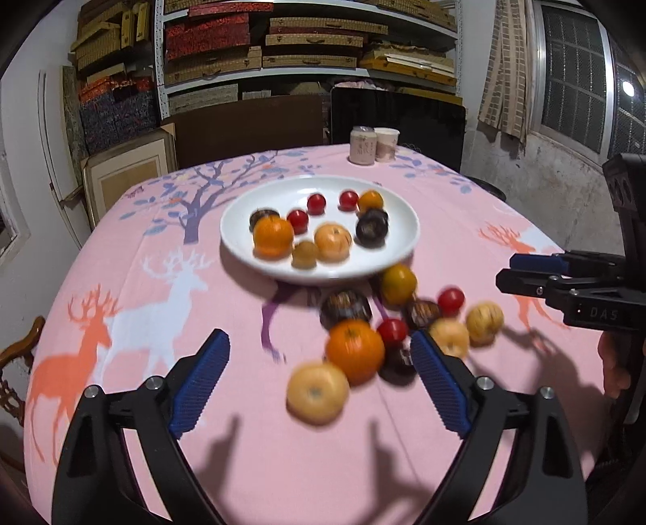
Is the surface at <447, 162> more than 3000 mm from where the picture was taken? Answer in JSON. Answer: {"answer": false}
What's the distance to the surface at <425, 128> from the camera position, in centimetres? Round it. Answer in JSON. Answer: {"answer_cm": 132}
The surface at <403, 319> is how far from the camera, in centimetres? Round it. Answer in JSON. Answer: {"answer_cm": 22}
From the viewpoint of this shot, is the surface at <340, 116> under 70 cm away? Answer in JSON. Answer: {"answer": false}
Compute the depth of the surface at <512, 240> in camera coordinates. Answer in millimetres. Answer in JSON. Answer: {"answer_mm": 331}
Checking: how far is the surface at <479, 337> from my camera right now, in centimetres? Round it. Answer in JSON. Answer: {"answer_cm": 19}
